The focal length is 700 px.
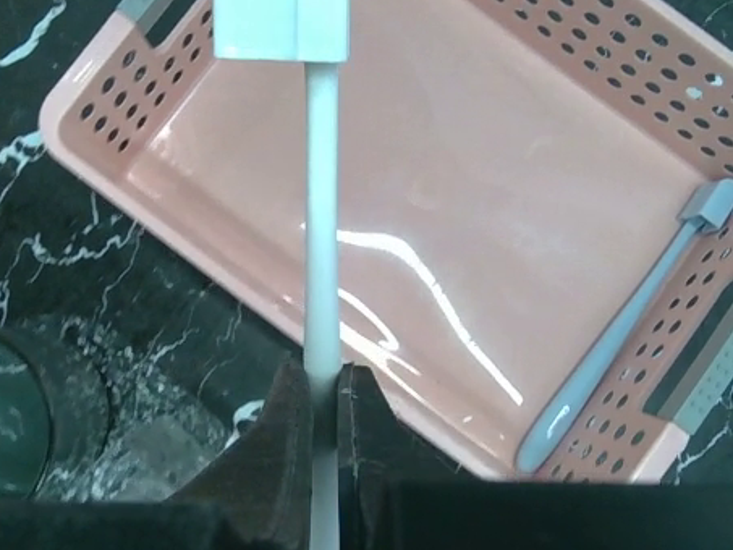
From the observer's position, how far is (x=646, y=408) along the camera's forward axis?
1.021 ft

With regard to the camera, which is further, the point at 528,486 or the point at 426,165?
the point at 426,165

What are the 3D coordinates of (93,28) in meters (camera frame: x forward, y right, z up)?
(0.375, -0.148, 0.134)

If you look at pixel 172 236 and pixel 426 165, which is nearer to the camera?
pixel 172 236

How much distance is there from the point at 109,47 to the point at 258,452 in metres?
0.25

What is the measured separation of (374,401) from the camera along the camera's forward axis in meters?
0.12

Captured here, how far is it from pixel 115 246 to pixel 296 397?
0.908 ft

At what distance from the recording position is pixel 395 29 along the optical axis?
381mm

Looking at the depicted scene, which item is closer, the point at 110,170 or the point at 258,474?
the point at 258,474

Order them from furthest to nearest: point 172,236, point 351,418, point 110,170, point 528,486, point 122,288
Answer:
point 122,288 → point 110,170 → point 172,236 → point 351,418 → point 528,486

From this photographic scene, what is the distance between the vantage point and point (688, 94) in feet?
1.11

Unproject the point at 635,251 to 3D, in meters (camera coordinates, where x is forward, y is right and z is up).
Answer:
(0.377, 0.142, 0.012)

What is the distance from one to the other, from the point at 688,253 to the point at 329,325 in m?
0.30

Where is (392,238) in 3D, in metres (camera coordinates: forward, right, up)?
(0.371, 0.013, 0.019)

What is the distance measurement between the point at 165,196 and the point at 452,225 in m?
0.15

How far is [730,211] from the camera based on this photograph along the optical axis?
36.2cm

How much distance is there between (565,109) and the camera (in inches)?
15.05

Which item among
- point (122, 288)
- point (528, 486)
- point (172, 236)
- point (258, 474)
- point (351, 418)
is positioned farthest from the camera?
point (122, 288)

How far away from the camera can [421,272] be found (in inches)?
14.58

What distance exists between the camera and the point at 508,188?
377mm

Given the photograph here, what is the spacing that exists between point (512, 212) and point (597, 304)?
6.6 cm

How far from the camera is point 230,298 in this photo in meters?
0.37

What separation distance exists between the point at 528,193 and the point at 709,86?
0.319 feet
